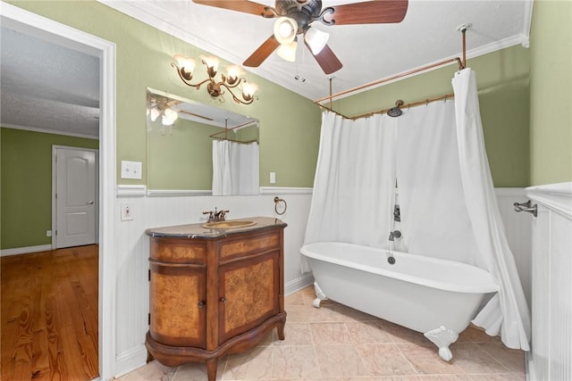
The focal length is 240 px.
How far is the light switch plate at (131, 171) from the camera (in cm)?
166.0
